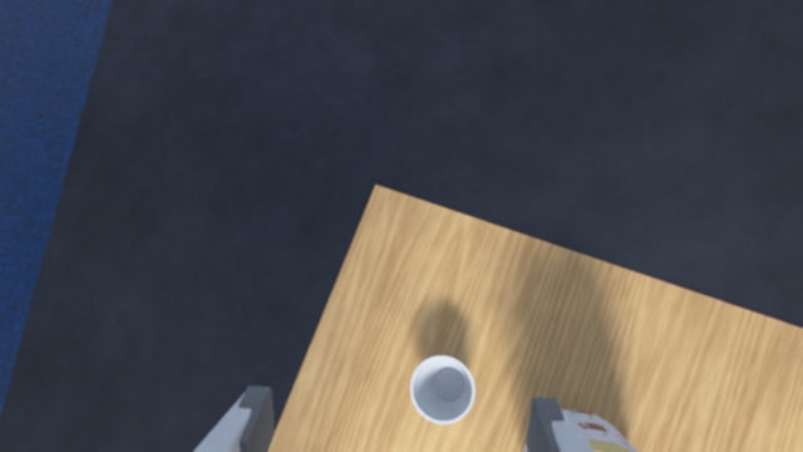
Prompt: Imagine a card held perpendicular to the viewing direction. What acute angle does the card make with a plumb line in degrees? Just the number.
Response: 72

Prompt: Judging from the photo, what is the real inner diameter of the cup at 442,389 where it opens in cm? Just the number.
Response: 4

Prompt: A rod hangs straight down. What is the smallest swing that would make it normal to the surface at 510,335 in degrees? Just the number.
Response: 0

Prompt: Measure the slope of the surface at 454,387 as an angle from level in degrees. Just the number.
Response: 0

